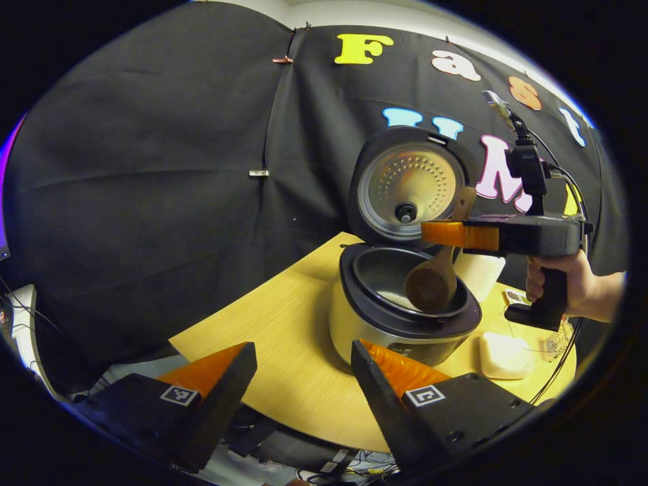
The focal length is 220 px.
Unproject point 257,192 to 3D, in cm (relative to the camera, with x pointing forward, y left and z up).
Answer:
(93.2, 30.1, 26.4)

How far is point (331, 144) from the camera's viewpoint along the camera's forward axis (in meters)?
0.85

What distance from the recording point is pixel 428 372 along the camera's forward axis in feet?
0.28

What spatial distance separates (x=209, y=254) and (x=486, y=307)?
1030mm

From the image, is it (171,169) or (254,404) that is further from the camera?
(171,169)

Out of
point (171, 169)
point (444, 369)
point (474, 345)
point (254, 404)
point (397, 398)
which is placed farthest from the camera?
point (171, 169)

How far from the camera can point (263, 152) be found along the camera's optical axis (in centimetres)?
87.6

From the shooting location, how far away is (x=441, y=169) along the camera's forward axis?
1.068 ft

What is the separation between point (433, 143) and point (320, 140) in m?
0.69

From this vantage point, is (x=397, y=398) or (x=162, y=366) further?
(x=162, y=366)

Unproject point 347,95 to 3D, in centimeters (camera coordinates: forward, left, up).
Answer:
(76.3, -12.6, 76.3)

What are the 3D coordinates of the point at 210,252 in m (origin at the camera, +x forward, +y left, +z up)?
(0.793, 0.462, -0.043)

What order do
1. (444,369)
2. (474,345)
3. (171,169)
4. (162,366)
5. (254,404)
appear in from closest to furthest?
1. (254,404)
2. (444,369)
3. (474,345)
4. (171,169)
5. (162,366)

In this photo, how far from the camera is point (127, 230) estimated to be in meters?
0.45

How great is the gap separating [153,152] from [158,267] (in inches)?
17.48

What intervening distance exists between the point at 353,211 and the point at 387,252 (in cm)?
11.2

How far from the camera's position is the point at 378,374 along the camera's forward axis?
0.09 meters

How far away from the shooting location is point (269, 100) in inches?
30.17

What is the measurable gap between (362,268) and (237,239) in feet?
2.32

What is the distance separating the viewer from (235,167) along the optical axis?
0.78 metres

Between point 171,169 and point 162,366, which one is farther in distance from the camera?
point 162,366

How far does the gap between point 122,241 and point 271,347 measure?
58.0 centimetres

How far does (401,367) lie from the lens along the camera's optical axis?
9.6cm
